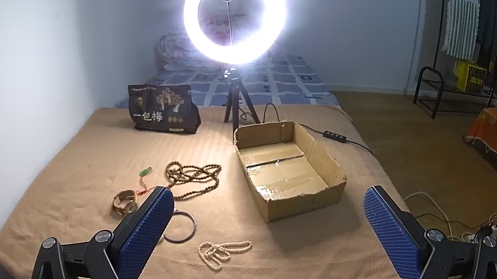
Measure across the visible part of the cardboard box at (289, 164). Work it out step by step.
Real size: about 18.3 cm
Edges: (248, 180), (326, 150)
Size in the image = sqrt((326 - 248)^2 + (180 - 150)^2) = 84 px
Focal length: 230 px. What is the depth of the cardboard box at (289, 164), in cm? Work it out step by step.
Depth = focal length * real size / size in the image = 230 * 18.3 / 84 = 50.1 cm
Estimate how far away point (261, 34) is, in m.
0.53
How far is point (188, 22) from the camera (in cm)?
53.5
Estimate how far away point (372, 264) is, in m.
0.29
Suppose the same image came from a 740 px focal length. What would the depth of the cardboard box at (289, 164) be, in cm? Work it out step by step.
Depth = focal length * real size / size in the image = 740 * 18.3 / 84 = 161.2 cm
